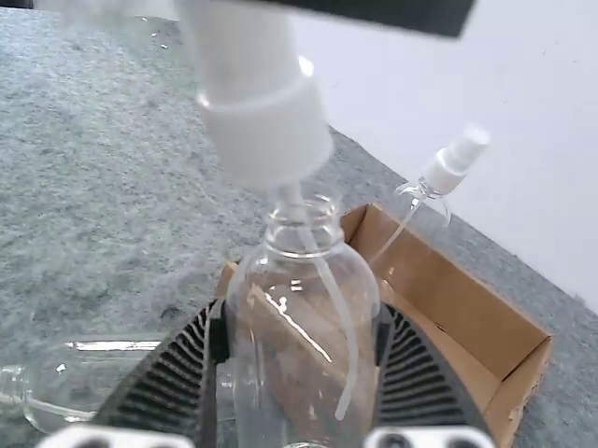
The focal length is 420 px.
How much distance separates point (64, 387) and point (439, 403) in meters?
0.191

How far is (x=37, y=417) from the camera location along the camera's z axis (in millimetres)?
189

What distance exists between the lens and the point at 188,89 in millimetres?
501

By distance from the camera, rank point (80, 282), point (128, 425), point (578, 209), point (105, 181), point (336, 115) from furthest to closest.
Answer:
point (336, 115) → point (578, 209) → point (105, 181) → point (80, 282) → point (128, 425)

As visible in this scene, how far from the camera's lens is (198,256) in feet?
0.989

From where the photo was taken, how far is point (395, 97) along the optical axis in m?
0.522

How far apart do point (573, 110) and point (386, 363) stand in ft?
1.401

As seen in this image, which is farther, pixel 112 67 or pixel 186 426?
pixel 112 67

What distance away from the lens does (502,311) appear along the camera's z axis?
31.6cm

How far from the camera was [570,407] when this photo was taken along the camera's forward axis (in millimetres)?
340

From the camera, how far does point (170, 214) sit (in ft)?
1.068

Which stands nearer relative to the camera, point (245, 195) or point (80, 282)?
point (80, 282)

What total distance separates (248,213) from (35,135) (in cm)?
17.9

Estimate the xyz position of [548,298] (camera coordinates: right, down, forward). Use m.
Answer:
(0.260, 0.079, 0.455)

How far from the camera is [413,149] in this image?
533 mm

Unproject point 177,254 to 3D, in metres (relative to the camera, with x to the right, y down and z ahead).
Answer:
(-0.092, 0.021, 0.295)

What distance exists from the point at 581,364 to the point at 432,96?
318 mm
